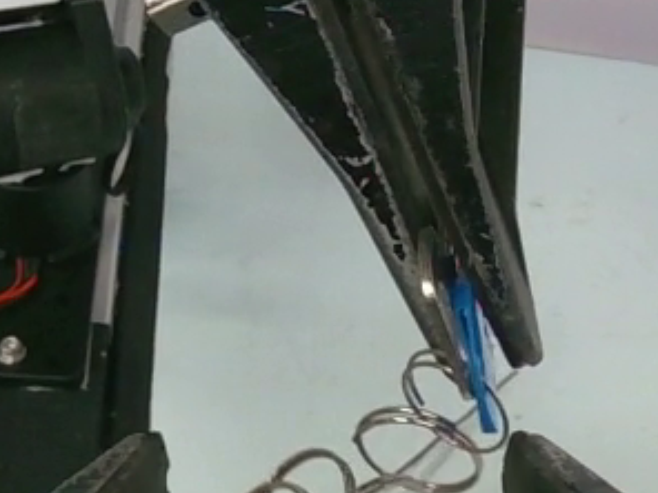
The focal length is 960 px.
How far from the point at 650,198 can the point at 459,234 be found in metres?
0.548

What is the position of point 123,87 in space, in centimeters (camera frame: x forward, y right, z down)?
(43.8, -9.2, -7.0)

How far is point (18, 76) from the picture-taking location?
1.359ft

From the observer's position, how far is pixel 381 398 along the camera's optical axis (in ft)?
1.650

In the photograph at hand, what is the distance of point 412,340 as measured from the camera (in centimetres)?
53.3

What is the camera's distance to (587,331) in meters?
0.562

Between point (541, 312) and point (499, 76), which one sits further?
point (541, 312)

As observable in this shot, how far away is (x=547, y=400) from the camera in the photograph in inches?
20.56

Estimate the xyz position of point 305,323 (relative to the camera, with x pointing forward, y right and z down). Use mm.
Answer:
(528, -13, 43)

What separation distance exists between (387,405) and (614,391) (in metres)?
0.134

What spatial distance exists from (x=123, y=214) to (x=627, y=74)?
0.414 m

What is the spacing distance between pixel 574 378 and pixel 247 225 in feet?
0.686

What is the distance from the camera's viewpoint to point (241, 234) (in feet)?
1.854

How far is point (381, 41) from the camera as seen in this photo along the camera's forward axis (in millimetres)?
137

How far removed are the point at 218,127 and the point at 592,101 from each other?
11.20 inches

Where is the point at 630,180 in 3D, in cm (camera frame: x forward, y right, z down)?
(66.5, 20.8, -4.4)

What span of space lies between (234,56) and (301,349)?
9.91 inches

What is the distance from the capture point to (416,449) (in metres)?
0.486

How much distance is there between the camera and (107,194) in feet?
1.805
